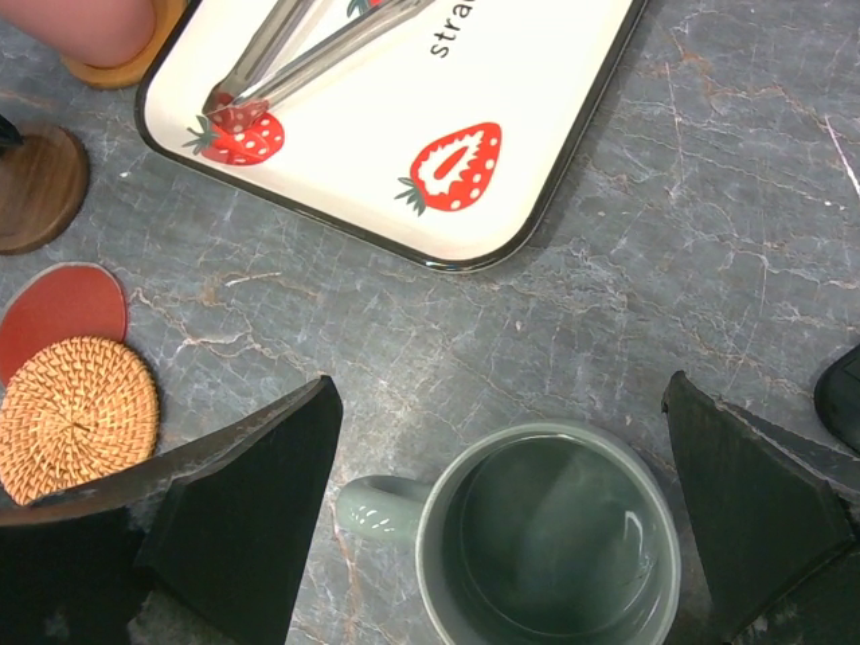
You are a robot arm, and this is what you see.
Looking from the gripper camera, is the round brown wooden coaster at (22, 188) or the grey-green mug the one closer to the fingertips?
The grey-green mug
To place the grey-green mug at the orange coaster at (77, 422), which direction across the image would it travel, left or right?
Left
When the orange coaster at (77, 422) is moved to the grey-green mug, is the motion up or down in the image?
Down
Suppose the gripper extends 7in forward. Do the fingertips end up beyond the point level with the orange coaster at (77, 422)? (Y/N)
Y
